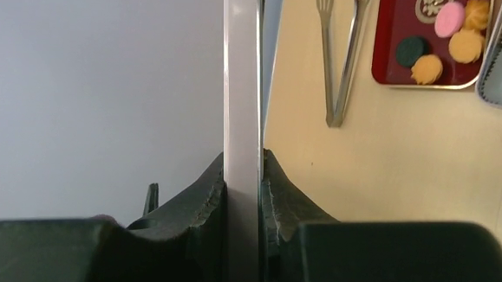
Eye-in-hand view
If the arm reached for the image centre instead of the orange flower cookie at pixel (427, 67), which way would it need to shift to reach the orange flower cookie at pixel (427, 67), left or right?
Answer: Right
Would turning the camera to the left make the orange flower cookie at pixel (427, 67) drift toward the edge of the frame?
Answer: Yes
